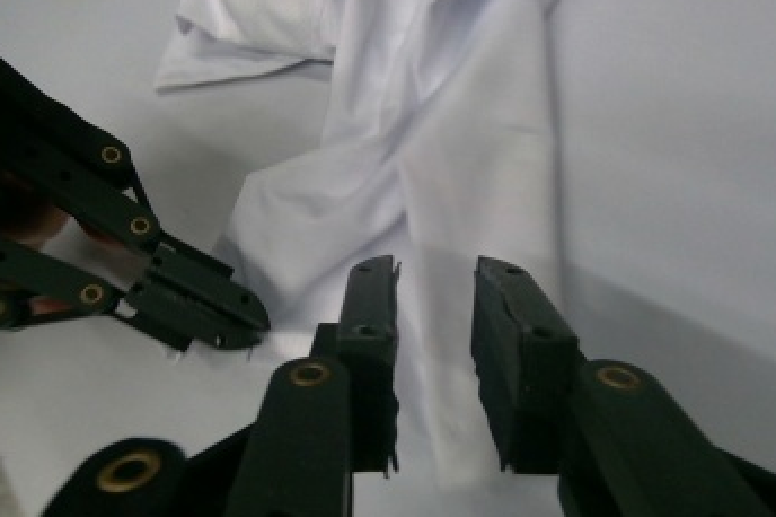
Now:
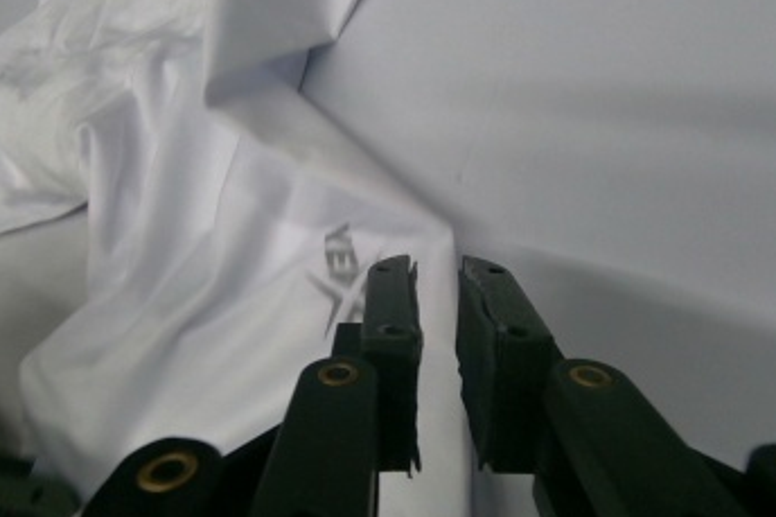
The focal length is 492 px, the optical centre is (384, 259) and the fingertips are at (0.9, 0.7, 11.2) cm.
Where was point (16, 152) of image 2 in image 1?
out of view
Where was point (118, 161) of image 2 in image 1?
[368, 17]
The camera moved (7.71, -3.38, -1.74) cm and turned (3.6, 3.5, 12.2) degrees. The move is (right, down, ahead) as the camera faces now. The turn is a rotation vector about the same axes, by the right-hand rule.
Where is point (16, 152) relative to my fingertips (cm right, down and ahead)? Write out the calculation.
Match in image 1: out of view, so can't triangulate
Depth by eye ≈ 23.4 cm
Right of the camera ≈ -17.7 cm
Down from the camera ≈ -5.1 cm
From the fingertips = (right, down, depth) − fingertips = (-17.7, -5.1, 23.4) − (0.9, 0.7, 11.2) = (-18.6, -5.8, 12.2) cm
Is that point where the fingertips would close? no
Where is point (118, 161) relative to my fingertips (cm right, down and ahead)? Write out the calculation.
Match in image 1: (368, 17)
Lens distortion: small
Without the rotation = (368, 17) rotated by (-3.6, -3.5, -12.2) degrees = (292, 64)
Parallax in x = 292 − 118 = 174 px
Pixels from centre = 292 − 384 = -92 px
Depth = (focal length × move right − pixels from centre × move ahead) ÷ parallax = (492 × 7.71 − (-92) × (-1.74)) ÷ 174 = (3793.32 − 160.08) ÷ 174 = 3633.24 ÷ 174 = 20.9 cm
Right of the camera = (x − centre x) × depth ÷ focal length = (118 − 384) × 20.9 ÷ 492 = -11.3 cm
Down from the camera = (y − centre y) × depth ÷ focal length = (161 − 259) × 20.9 ÷ 492 = -4.2 cm
From the fingertips = (right, down, depth) − fingertips = (-11.3, -4.2, 20.9) − (0.9, 0.7, 11.2) = (-12.2, -4.9, 9.7) cm
Is that point where the fingertips would close? no
